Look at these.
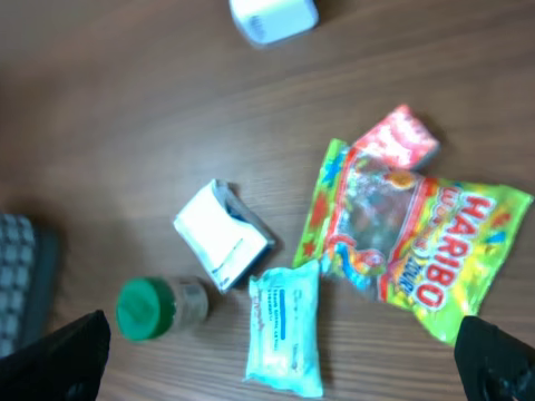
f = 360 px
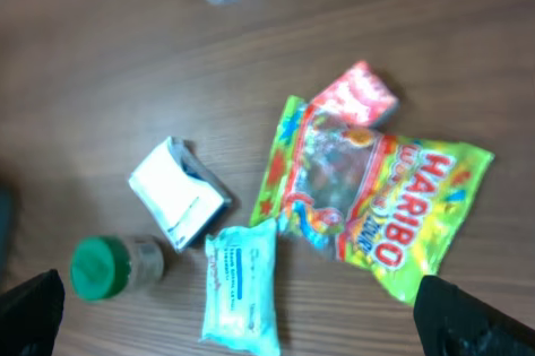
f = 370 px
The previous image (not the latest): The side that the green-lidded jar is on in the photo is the left.
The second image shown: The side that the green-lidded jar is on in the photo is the left.
